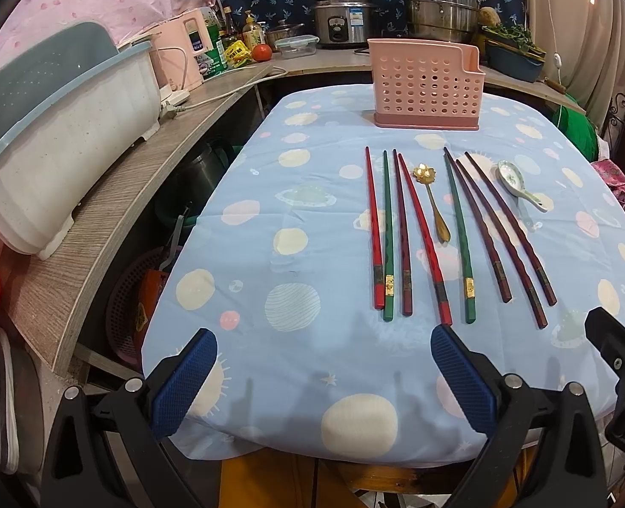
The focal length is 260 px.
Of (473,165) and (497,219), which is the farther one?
(473,165)

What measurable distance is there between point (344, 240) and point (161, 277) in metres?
0.330

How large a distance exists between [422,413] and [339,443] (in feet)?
0.200

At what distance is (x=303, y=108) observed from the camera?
0.479m

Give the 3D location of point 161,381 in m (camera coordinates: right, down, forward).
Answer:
(-0.050, 0.042, 0.069)

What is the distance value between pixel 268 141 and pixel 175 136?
0.158 meters

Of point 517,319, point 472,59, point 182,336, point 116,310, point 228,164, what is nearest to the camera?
point 517,319

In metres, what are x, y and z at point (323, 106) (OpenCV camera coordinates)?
(0.020, -0.297, 0.469)

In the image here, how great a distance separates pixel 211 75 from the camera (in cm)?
67.4

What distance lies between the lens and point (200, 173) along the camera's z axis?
1.872 feet

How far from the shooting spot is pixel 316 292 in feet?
0.722

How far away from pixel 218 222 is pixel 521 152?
46.1cm

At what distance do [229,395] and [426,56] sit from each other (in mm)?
460

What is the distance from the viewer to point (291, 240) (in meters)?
0.261

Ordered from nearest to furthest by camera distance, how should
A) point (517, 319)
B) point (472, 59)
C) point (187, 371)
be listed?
1. point (187, 371)
2. point (517, 319)
3. point (472, 59)

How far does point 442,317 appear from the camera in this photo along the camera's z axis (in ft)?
0.601

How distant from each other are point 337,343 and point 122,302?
1.853 ft

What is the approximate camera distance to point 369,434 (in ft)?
0.473

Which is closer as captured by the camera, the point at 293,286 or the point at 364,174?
the point at 293,286

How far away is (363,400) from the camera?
0.525 ft

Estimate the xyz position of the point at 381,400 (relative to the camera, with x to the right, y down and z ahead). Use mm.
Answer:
(47, 102, 158)

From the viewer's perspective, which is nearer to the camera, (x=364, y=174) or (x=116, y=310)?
(x=364, y=174)

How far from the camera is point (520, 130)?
0.338 meters
